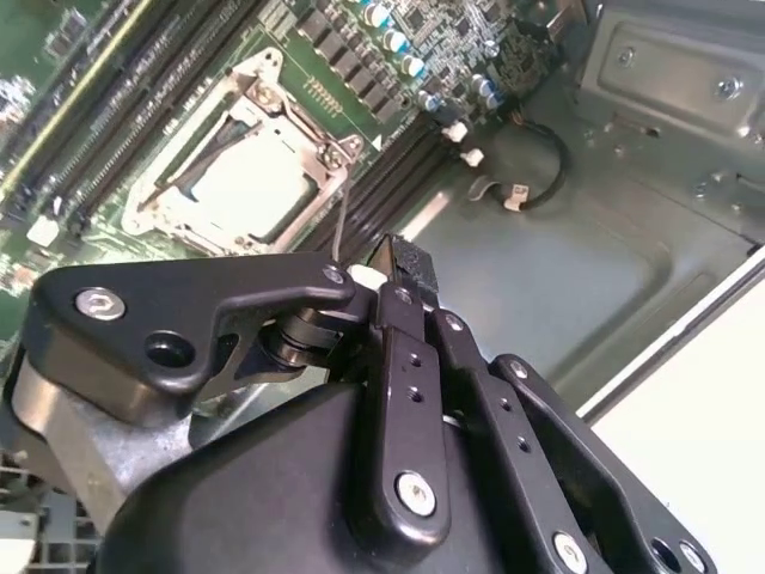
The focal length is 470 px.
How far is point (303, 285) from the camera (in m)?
0.10
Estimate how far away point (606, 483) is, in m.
0.09
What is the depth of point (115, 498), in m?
0.06
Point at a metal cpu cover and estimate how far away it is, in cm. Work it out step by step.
Location: (234, 188)
Edge pixels: (182, 124), (305, 225)
Apparent span = sqrt((305 - 182)^2 + (225 - 124)^2) = 159 px
True span: about 7.5 cm
Depth = focal length * true span / apparent span = 470 * 7.5 / 159 = 22.2 cm
